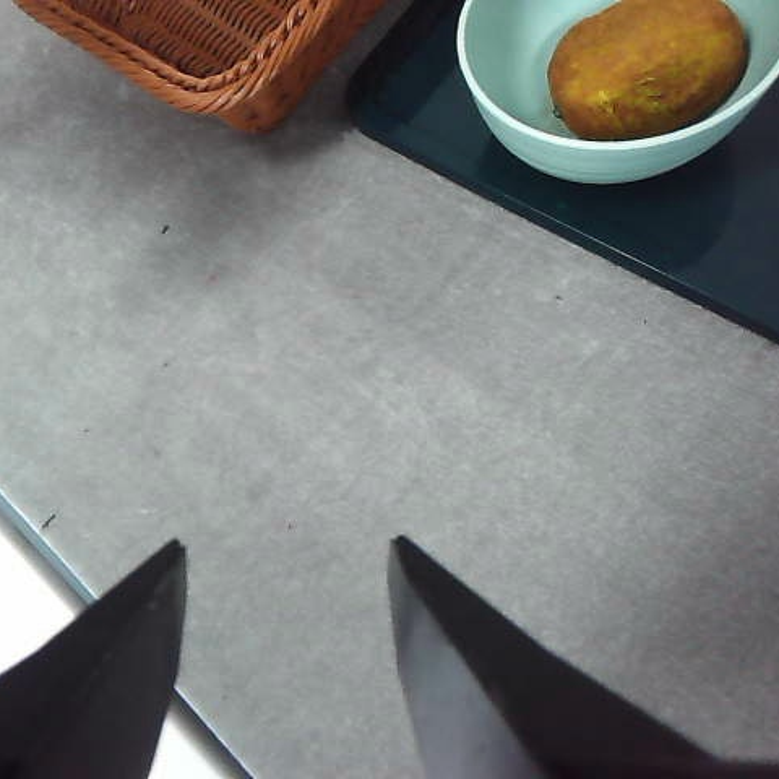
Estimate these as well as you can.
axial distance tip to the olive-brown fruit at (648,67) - 20 centimetres.
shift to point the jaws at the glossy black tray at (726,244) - Right by 17 centimetres; up by 2 centimetres.
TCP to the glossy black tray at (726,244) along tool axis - 19 centimetres.
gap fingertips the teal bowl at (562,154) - 22 centimetres.
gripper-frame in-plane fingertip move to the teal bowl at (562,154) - Right by 10 centimetres; up by 5 centimetres.
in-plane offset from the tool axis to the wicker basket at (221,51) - Left by 3 centimetres; up by 10 centimetres.
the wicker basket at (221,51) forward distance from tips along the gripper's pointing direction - 34 centimetres.
